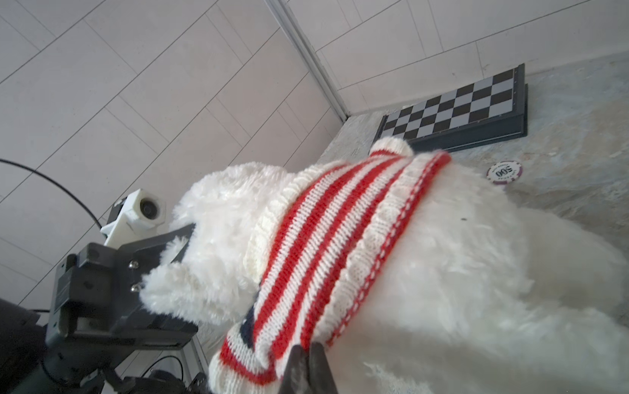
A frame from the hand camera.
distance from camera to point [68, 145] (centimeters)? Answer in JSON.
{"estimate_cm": 49.9}

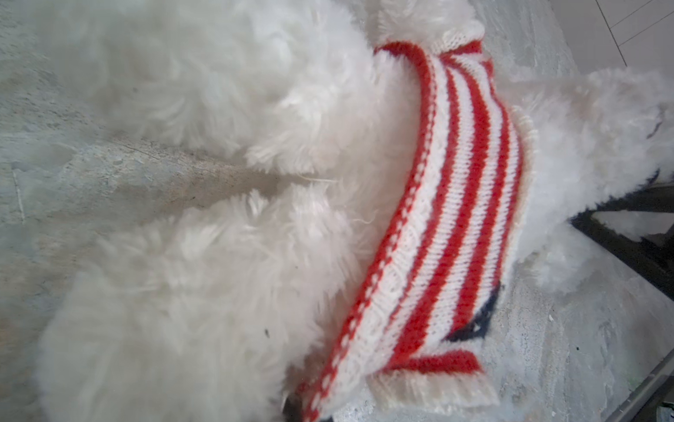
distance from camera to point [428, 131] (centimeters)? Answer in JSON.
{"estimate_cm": 10.6}

